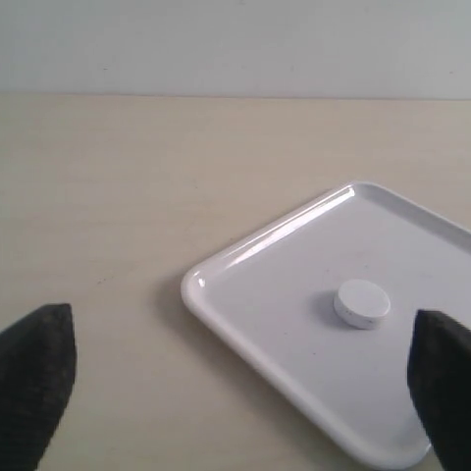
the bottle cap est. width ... 3.8 cm
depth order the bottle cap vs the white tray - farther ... the white tray
